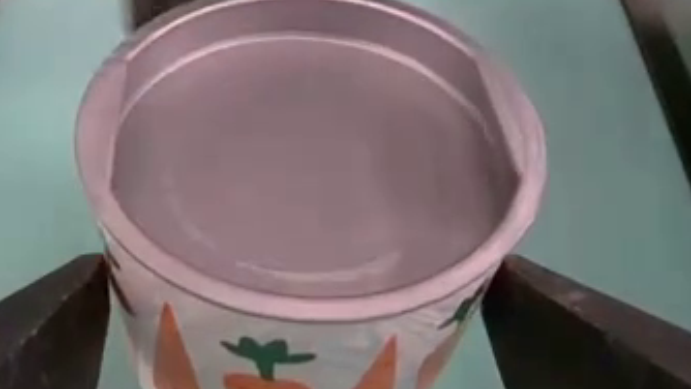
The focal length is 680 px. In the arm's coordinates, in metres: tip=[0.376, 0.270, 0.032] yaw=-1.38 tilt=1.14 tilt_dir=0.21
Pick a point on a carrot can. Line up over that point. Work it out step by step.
Carrot can: pixel (309, 222)
Where the gripper would land: (312, 294)
Gap right in the picture ≈ -0.001 m
Gap up in the picture ≈ -0.002 m
Picture right, in the arm's axes = (cos(yaw), sin(yaw)) = (cos(-1.38), sin(-1.38)) = (0.190, -0.982)
Picture up, in the arm's axes = (-sin(yaw), cos(yaw)) = (0.982, 0.190)
Move = gap right × picture right + gap up × picture up = -0.001 × (0.190, -0.982) + (-0.002) × (0.982, 0.190) = (-0.002, 0.001) m
New position = tip + move = (0.376, 0.270) + (-0.002, 0.001) = (0.374, 0.271) m
Distance to move = √((-0.002)² + 0.001²) = 0.002 m
Lined up before moving (within 0.02 m)? 0.002 < 0.02, so yes
